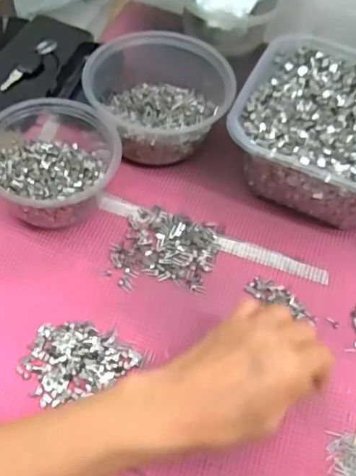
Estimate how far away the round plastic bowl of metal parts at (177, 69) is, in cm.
47.4
